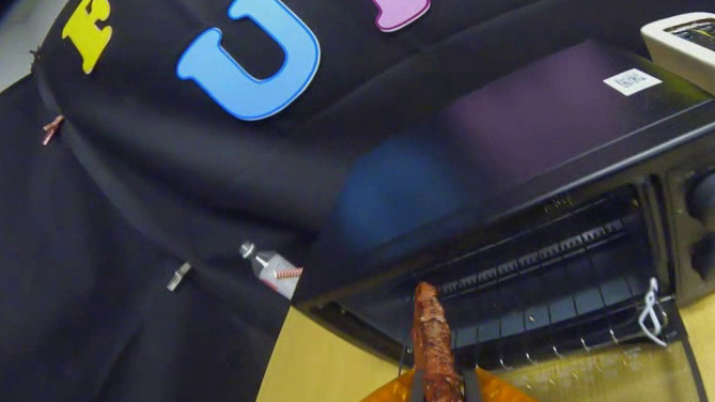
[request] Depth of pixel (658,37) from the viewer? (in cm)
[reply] 23.8 centimetres
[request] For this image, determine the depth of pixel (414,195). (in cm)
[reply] 24.6 centimetres
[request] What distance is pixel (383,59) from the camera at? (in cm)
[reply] 62.8 centimetres
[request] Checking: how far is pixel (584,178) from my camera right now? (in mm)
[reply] 138 millimetres
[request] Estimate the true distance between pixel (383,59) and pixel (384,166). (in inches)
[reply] 15.8 inches
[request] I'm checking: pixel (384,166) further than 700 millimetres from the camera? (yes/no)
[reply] No
